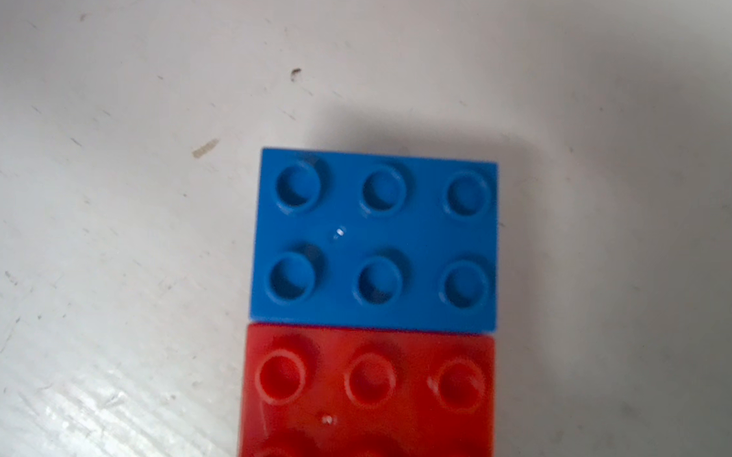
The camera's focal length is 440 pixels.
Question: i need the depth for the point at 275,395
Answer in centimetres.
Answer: Looks like 7.5 centimetres.

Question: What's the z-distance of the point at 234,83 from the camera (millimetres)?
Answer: 106 millimetres from the camera.

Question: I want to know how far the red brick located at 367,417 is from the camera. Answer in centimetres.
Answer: Roughly 7.7 centimetres from the viewpoint.

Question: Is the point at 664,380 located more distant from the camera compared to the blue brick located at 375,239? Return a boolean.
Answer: true

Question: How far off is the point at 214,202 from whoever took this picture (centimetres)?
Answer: Looks like 10.7 centimetres.

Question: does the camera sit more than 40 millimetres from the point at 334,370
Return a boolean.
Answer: true

